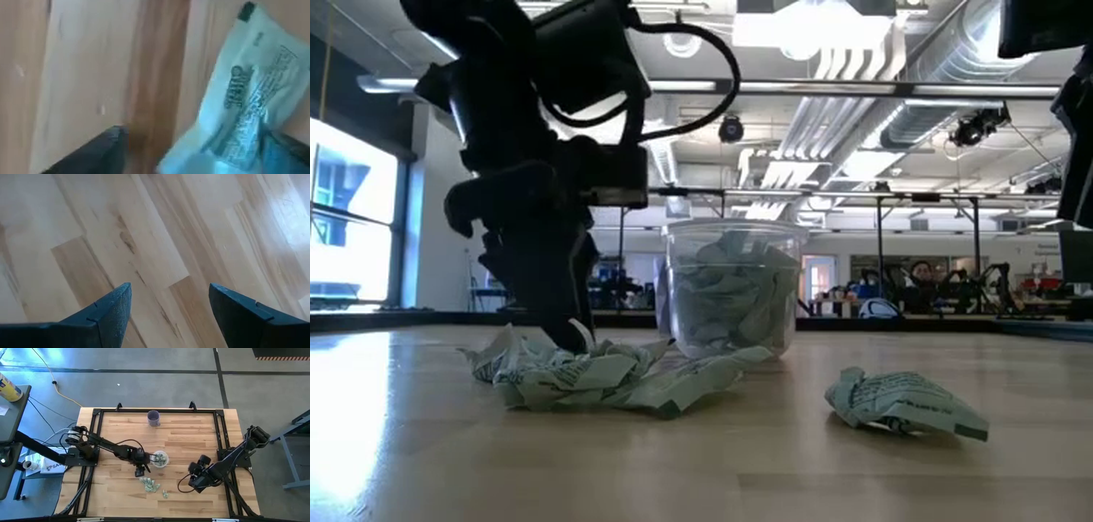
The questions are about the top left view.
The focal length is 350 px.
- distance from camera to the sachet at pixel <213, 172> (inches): 4.1
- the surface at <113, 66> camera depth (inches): 4.1
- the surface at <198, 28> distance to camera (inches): 4.2
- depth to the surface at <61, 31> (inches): 4.1
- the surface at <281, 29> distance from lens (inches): 4.2
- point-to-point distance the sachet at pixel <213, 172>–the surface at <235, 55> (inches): 1.4
